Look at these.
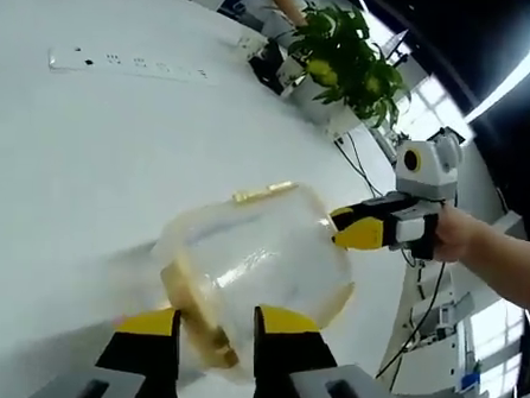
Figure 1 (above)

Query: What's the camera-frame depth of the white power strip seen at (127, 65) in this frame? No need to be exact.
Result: 27 centimeters
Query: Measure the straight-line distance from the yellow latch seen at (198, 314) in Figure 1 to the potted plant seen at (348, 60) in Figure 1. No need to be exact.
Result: 62 centimeters
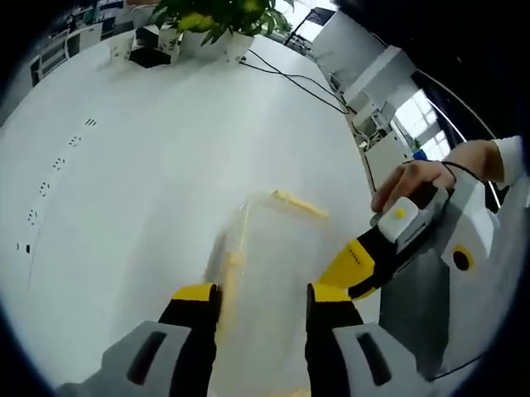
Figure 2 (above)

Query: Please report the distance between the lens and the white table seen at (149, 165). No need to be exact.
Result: 18 centimeters
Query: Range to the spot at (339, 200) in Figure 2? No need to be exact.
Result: 31 centimeters
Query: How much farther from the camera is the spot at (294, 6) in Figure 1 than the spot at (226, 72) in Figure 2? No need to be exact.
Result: 66 centimeters
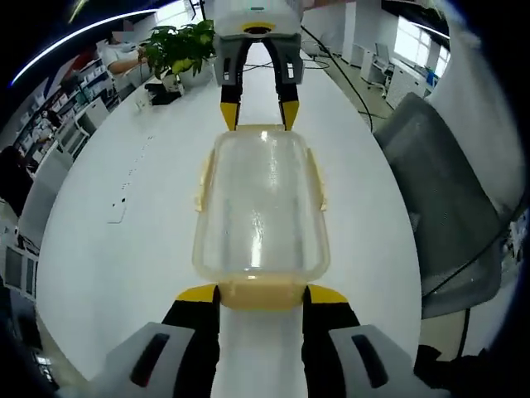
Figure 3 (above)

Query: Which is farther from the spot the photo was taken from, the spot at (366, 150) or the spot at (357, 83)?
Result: the spot at (357, 83)
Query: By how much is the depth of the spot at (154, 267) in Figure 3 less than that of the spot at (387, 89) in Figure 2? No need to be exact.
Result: 245 centimeters
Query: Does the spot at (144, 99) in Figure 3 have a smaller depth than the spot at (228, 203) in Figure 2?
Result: no
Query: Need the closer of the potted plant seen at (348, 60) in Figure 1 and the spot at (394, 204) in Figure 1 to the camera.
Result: the spot at (394, 204) in Figure 1
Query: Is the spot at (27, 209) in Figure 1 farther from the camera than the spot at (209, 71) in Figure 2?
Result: no
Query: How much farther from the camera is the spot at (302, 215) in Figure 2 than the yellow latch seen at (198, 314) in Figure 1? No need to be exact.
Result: 14 centimeters
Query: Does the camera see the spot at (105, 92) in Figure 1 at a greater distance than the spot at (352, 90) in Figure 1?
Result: no
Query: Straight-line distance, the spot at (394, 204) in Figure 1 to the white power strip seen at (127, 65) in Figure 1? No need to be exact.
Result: 38 centimeters
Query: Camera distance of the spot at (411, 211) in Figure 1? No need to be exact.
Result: 23 centimeters
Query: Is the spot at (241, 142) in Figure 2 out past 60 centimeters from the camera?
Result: no
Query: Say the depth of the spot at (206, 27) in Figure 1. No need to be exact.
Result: 59 centimeters
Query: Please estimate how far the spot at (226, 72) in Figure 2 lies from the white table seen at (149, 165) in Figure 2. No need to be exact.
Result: 35 centimeters
